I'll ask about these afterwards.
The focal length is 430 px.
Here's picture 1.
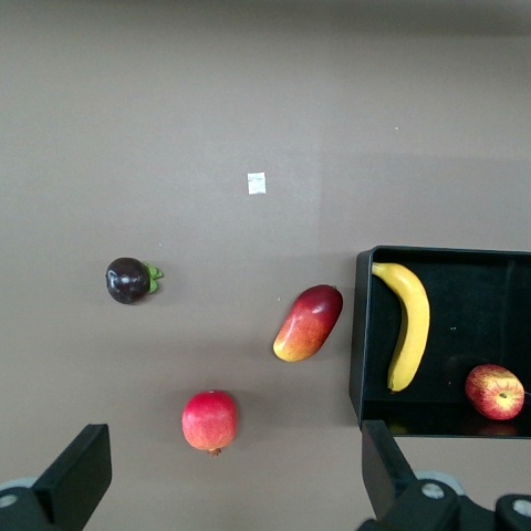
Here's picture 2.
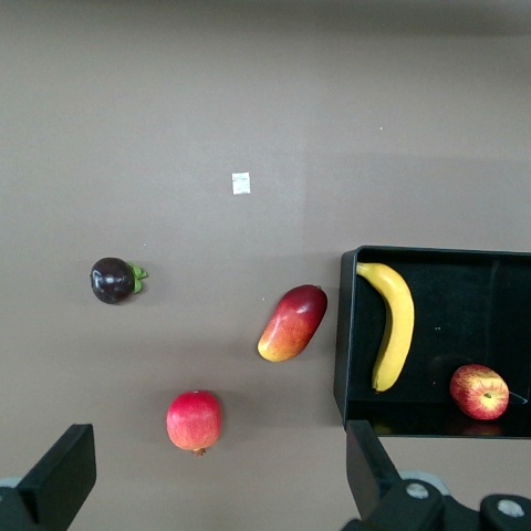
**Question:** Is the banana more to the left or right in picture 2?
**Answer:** right

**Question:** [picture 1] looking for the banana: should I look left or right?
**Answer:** right

